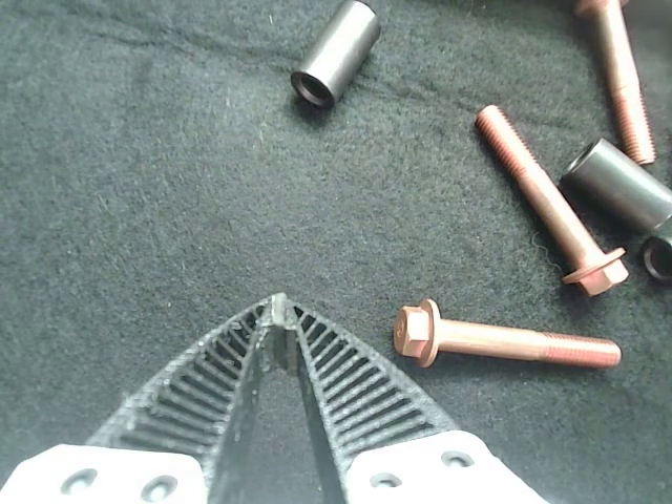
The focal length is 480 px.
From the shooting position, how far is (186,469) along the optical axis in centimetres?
7.0

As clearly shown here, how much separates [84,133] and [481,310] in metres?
0.14

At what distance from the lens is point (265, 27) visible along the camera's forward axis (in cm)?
17.4

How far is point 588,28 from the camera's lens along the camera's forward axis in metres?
0.18

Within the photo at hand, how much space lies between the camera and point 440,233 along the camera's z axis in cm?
16.1

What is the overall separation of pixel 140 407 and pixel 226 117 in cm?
10.9

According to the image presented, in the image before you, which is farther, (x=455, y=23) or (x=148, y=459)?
(x=455, y=23)

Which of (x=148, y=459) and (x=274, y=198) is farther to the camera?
(x=274, y=198)

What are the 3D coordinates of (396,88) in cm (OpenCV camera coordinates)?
(2.6, -5.6, 17.2)

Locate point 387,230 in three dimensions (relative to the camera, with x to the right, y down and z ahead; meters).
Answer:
(0.021, -0.005, 0.160)

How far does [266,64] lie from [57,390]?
4.92 inches

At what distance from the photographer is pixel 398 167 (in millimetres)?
166

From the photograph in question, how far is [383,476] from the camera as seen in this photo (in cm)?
7.3

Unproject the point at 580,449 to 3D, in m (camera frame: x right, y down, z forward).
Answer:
(0.079, 0.063, 0.148)

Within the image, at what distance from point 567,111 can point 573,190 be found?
30 mm

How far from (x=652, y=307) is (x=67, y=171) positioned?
199mm

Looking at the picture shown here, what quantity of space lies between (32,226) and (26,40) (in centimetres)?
6.8

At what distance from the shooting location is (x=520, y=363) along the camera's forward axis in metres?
0.15

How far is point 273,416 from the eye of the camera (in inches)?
5.66

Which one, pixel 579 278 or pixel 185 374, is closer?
pixel 185 374

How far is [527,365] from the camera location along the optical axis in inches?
6.04
